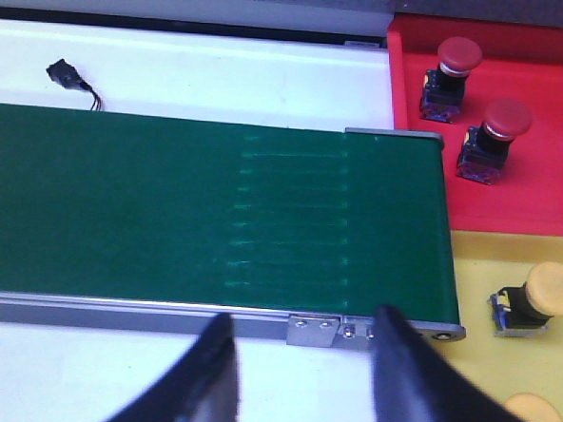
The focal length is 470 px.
Gripper's trailing side when heading for the red button located at <459, 52>, camera view: left or right? Answer in JSON. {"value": "left"}
Suppose the image is rotated 180 degrees. Which of the yellow button located at <554, 287> or the red button located at <459, 52> would end up nearer the bottom edge? Answer in JSON. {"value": "the red button"}
Which side of the photo, bottom or top, should a crop start from so that the yellow button located at <554, 287> disappears before the red button located at <459, 52>? Answer in JSON. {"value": "bottom"}
Is the gripper's left side, from the camera's view, the side facing the yellow button located at <554, 287>? Answer in JSON. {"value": "no"}
To hold on to the red button located at <459, 52> with a single half-width crop, which side should I cut away, right or left? Answer in JSON. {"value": "left"}
